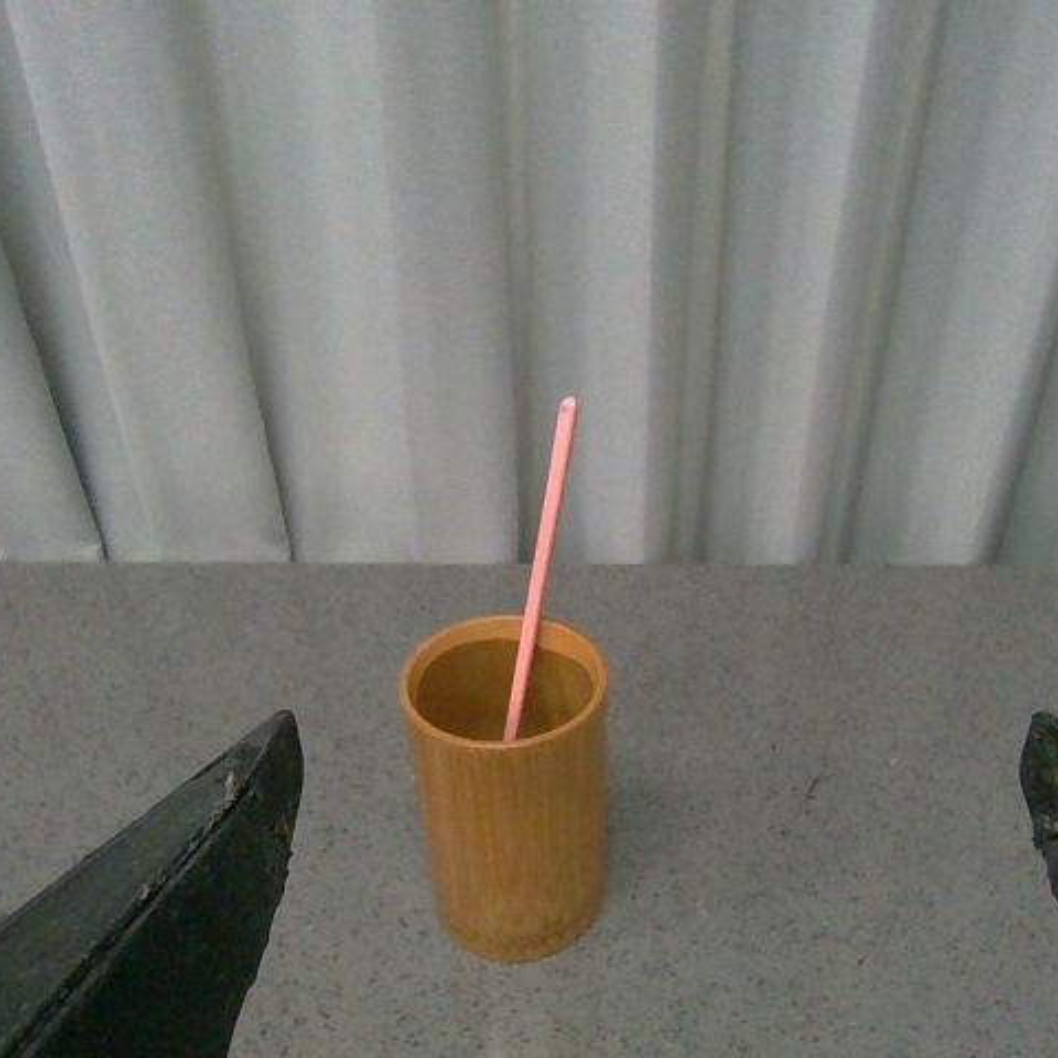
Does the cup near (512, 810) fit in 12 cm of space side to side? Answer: yep
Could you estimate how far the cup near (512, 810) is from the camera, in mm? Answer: 329 mm
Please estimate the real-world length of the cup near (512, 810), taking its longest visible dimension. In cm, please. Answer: 14.7 cm
